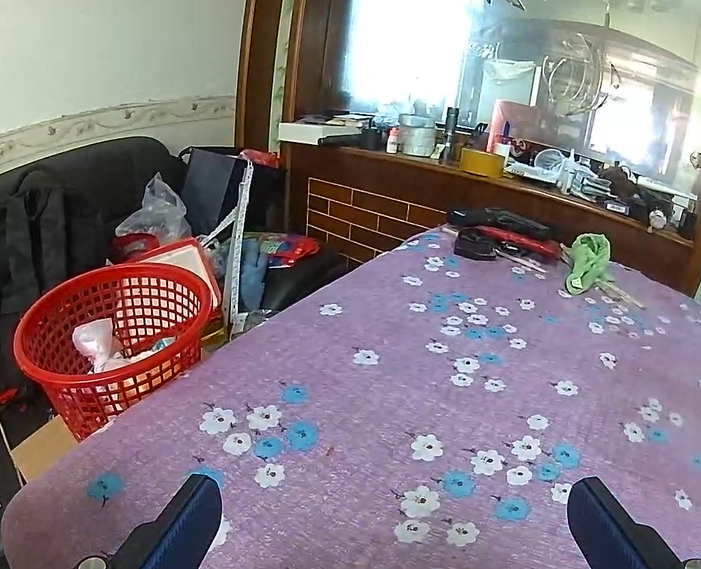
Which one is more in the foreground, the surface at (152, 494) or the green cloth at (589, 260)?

The surface at (152, 494)

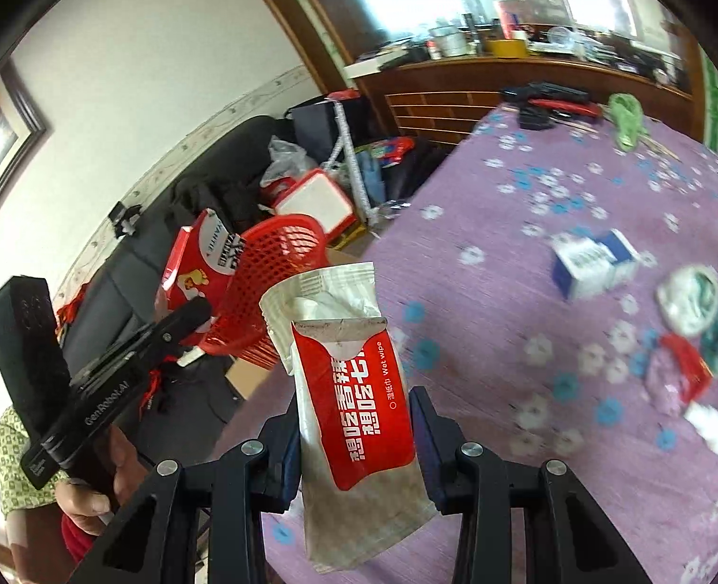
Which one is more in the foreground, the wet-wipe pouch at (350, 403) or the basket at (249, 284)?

The wet-wipe pouch

